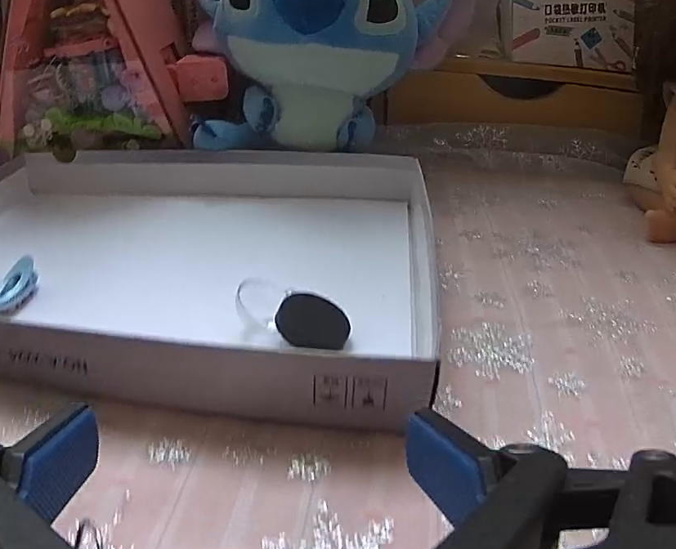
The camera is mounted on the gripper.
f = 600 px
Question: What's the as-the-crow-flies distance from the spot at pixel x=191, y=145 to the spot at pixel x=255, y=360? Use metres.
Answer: 0.275 metres

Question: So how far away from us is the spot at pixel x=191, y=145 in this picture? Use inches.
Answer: 17.4 inches

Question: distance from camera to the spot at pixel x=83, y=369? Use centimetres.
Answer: 22.4 centimetres

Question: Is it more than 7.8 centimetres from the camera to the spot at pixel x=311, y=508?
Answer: yes

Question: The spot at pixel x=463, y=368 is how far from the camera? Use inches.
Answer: 10.4 inches

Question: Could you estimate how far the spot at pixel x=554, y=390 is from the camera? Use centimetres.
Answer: 25.0 centimetres

